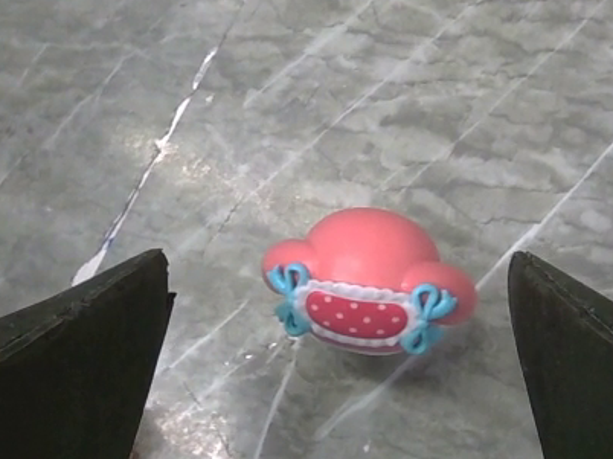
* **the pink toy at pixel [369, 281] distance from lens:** 0.149 m
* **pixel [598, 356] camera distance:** 0.090 m
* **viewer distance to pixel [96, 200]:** 0.226 m
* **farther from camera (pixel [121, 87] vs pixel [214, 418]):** pixel [121, 87]
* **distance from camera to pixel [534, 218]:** 0.197 m
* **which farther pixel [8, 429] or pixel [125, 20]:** pixel [125, 20]
